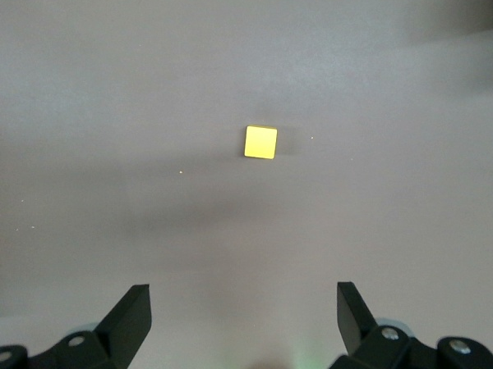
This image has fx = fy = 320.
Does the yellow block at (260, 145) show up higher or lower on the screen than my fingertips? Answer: Higher.
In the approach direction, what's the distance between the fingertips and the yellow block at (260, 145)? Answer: 0.366 m.
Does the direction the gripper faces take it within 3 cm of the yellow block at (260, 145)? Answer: Nope.
